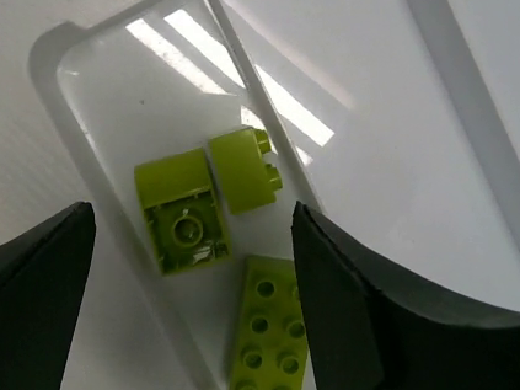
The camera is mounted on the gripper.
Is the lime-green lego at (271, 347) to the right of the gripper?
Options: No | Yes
Yes
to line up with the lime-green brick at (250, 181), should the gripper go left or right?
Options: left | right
right
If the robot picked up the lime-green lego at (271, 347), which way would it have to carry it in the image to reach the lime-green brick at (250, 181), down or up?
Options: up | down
up
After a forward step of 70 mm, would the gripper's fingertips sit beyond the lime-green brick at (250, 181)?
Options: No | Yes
Yes
